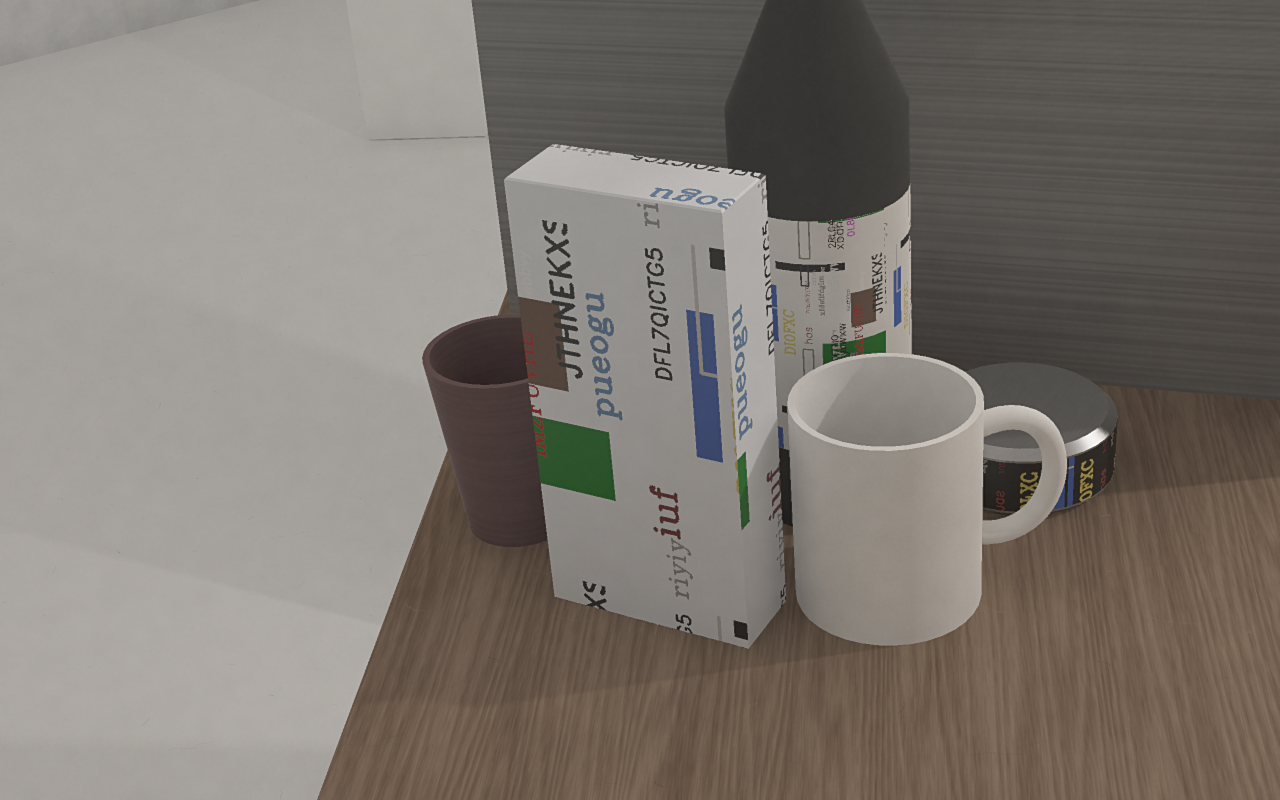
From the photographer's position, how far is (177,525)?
2283 millimetres

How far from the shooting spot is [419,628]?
81.2 centimetres

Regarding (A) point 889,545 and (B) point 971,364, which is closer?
(A) point 889,545

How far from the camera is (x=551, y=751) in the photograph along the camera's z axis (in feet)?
2.415

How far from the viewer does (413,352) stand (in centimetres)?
261.7

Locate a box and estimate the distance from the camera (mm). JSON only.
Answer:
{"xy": [652, 386], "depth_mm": 740}

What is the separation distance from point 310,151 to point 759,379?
104.21 inches

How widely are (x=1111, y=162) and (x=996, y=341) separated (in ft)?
0.363

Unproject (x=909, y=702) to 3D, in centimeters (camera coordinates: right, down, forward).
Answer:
(10.4, 11.7, 74.5)

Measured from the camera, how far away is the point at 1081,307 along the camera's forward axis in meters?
0.926

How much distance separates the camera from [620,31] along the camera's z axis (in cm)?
92.9

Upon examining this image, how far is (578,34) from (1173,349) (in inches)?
12.78

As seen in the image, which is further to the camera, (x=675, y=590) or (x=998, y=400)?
(x=998, y=400)

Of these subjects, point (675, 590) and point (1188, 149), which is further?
point (1188, 149)

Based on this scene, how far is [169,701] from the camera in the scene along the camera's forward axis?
198.9 cm

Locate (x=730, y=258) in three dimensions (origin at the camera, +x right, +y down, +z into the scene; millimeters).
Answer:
(33, -51, 698)

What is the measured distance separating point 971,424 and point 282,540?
1597mm

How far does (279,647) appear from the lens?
6.745 feet
